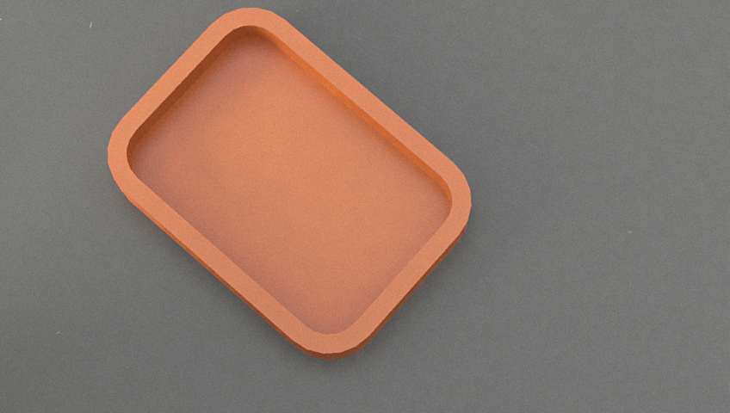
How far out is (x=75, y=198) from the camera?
26.09 inches

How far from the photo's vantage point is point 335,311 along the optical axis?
0.649m

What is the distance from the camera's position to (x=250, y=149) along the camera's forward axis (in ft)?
2.176

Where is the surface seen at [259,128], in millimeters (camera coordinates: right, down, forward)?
(-40, -29, 665)

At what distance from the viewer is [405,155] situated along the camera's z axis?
2.171ft

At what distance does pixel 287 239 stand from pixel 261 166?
0.030 metres

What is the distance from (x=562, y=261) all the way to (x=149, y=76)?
172 millimetres

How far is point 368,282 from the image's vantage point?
2.138ft

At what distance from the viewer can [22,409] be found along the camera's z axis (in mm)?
645

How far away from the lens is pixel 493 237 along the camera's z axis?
658 millimetres

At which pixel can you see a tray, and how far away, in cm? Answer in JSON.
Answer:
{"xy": [290, 182], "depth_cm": 66.0}

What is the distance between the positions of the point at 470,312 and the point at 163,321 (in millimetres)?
114

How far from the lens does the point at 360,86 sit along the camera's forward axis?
0.655 metres

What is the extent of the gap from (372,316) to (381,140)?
2.77 inches

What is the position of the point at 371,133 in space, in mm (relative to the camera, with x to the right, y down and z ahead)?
(2, -27, 664)
